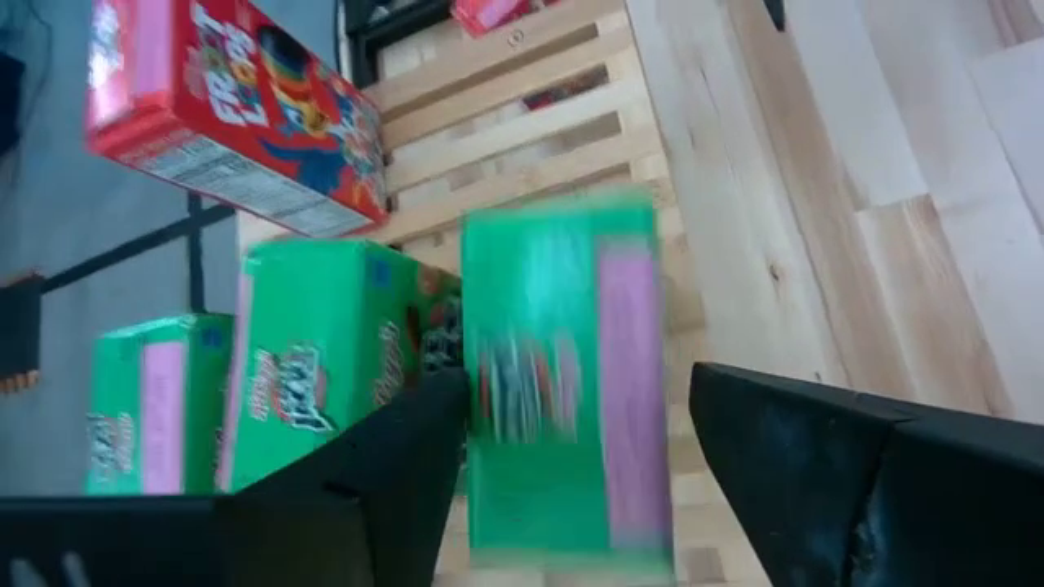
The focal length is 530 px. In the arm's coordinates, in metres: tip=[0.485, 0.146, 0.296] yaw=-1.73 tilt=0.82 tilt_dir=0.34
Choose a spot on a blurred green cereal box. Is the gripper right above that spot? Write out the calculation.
Blurred green cereal box: pixel (563, 392)
Going straight down, the gripper lands at: (575, 391)
Gap right in the image ≈ -0.002 m
Gap up in the image ≈ 0.000 m
Image right, in the arm's axes = (cos(yaw), sin(yaw)) = (cos(-1.73), sin(-1.73)) = (-0.159, -0.987)
Image up, in the arm's axes = (-sin(yaw), cos(yaw)) = (0.987, -0.159)
Move = gap right * image right + gap up * image up = -0.002 * (-0.159, -0.987) + 0.000 * (0.987, -0.159) = (0.000, 0.002) m
Goal = tip + move = (0.485, 0.146) + (0.000, 0.002) = (0.485, 0.148) m
Length of the move = sqrt(0.000^2 + 0.002^2) = 0.002 m
Lined up (within 0.02 m)? 0.002 < 0.02, so yes
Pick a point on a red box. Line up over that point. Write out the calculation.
Red box: pixel (247, 114)
Going straight down, the gripper lands at: (575, 391)
Gap right in the image ≈ -0.131 m
Gap up in the image ≈ 0.117 m
Image right, in the arm's axes = (cos(yaw), sin(yaw)) = (cos(-1.73), sin(-1.73)) = (-0.159, -0.987)
Image up, in the arm's axes = (-sin(yaw), cos(yaw)) = (0.987, -0.159)
Move = gap right * image right + gap up * image up = -0.131 * (-0.159, -0.987) + 0.117 * (0.987, -0.159) = (0.136, 0.111) m
Goal = tip + move = (0.485, 0.146) + (0.136, 0.111) = (0.621, 0.257) m
Length of the move = sqrt(0.136^2 + 0.111^2) = 0.176 m
Lined up already (within 0.02 m)? 0.176 >= 0.02, so no
